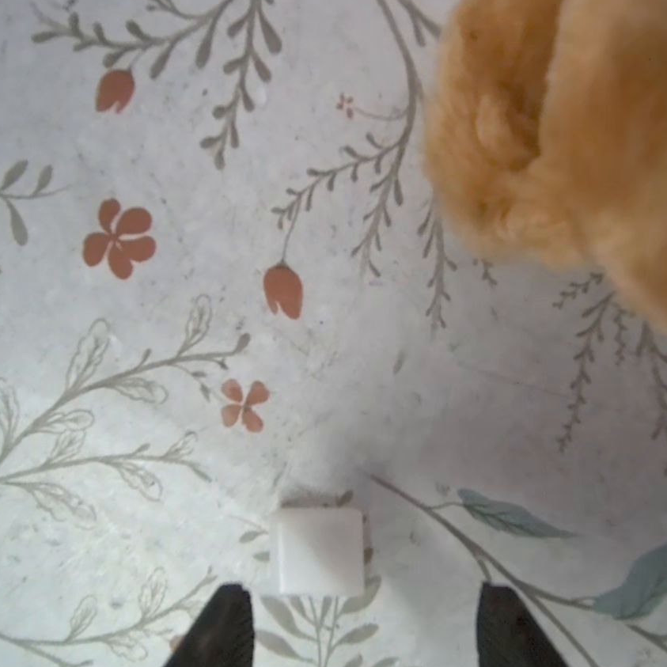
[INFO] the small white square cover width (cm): 2.1
